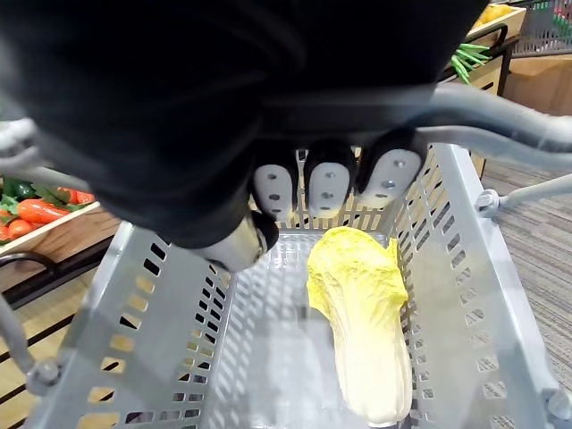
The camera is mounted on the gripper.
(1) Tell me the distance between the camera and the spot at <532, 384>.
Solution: Approximately 11.0 cm
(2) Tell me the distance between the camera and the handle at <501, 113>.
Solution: Approximately 6.6 cm
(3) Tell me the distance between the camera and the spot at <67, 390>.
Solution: Approximately 13.8 cm
